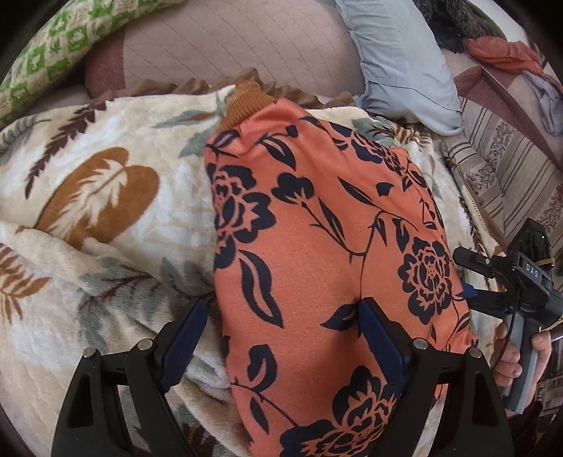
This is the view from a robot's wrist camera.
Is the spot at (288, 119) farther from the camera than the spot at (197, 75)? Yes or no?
no
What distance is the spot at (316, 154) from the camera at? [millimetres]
141
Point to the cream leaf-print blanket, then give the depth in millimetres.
(106, 211), 131 millimetres
